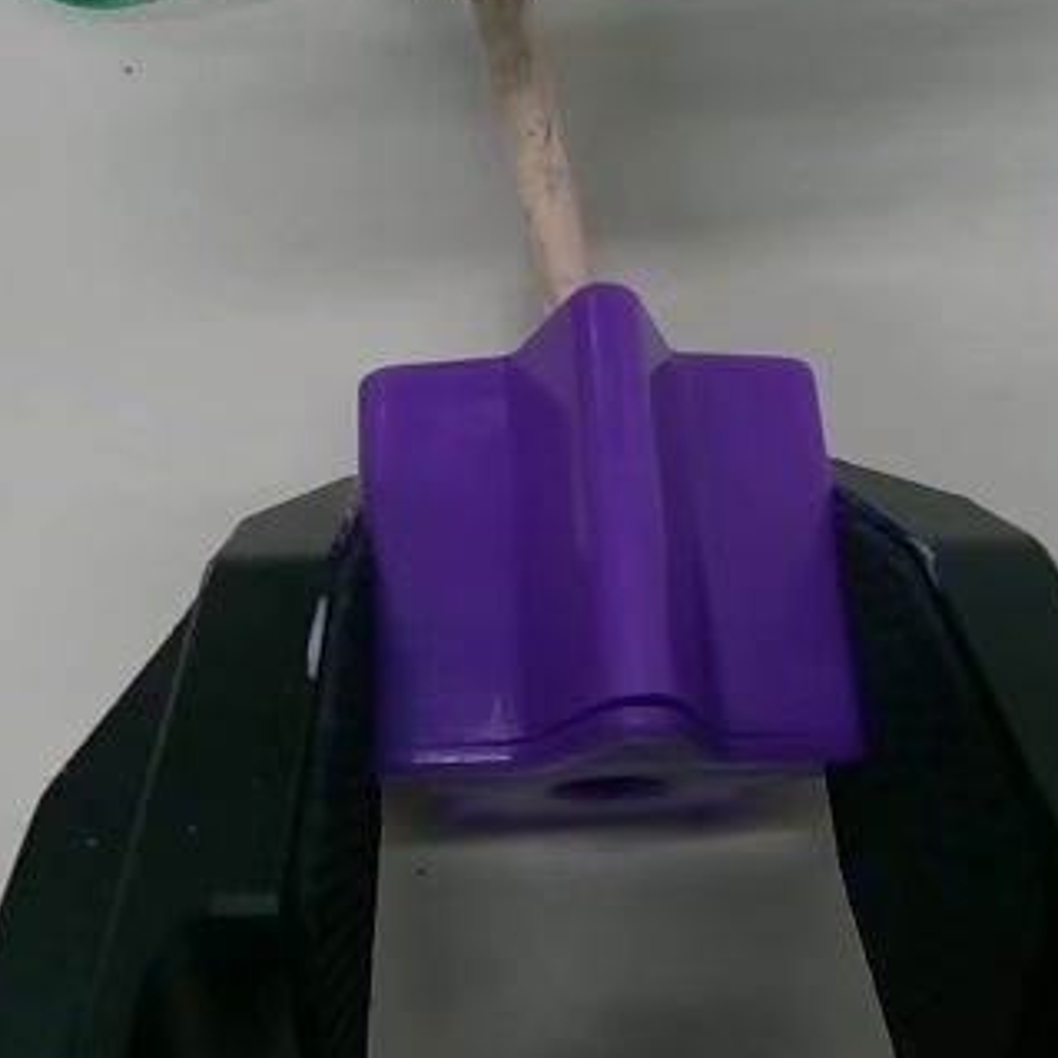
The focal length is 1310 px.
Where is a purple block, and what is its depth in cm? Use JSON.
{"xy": [592, 509], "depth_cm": 7.5}
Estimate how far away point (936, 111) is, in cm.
12.1
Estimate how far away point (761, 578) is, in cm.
8.1
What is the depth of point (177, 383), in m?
0.112
